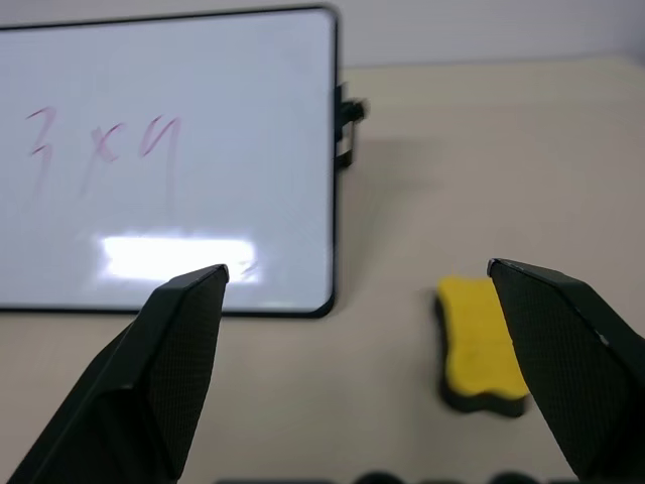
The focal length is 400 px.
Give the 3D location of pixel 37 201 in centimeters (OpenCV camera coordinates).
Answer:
(-17.3, -2.5, 24.3)

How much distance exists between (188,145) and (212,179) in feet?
0.092

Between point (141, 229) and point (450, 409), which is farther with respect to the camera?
point (141, 229)

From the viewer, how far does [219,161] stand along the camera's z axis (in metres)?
0.244

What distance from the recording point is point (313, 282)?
0.741 feet

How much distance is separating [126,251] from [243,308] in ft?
0.259

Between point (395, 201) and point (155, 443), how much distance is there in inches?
10.08

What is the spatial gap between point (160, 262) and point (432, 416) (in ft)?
0.550

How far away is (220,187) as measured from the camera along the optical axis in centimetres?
24.1

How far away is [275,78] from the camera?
0.838 ft

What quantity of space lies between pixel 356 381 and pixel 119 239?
16.0cm

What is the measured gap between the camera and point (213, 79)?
0.843ft

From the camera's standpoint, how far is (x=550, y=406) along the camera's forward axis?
0.255 ft

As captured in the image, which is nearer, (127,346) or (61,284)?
(127,346)

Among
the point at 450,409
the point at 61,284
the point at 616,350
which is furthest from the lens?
the point at 61,284

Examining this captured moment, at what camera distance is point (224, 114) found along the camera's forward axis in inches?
9.88

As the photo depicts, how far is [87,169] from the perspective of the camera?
246mm

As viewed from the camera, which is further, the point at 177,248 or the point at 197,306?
the point at 177,248

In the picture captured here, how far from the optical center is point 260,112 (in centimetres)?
25.1

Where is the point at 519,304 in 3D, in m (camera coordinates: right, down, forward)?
(0.046, 0.014, 0.090)

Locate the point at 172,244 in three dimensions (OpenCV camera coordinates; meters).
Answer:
(-0.085, 0.002, 0.234)

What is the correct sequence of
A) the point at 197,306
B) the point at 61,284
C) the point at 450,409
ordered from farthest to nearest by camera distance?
the point at 61,284
the point at 450,409
the point at 197,306

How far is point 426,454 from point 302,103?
204mm
